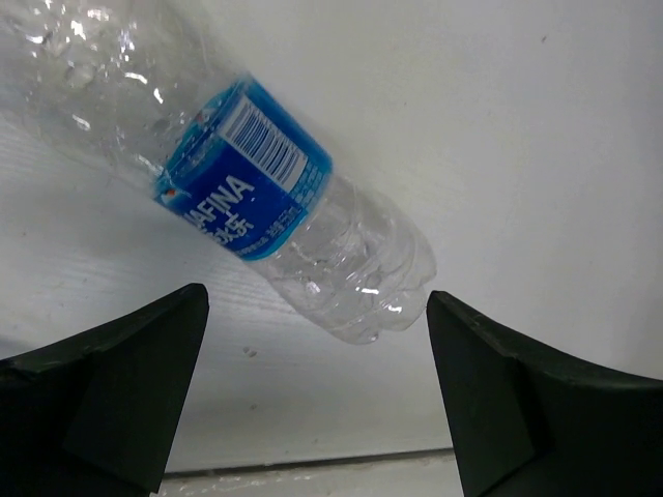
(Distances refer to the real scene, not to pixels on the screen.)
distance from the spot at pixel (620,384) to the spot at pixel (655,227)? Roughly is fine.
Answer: The spot at pixel (620,384) and the spot at pixel (655,227) sit about 0.42 meters from each other.
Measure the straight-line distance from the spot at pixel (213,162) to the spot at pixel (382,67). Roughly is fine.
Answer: From the spot at pixel (213,162) to the spot at pixel (382,67) it is 0.12 meters.
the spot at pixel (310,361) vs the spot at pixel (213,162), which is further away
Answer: As for the spot at pixel (310,361) and the spot at pixel (213,162), the farther away is the spot at pixel (310,361).
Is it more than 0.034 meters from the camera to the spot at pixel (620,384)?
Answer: Yes.
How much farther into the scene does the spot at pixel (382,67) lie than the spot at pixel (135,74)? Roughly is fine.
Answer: The difference in camera distance, the spot at pixel (382,67) minus the spot at pixel (135,74), is 0.05 meters.
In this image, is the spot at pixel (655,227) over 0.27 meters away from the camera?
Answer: Yes.
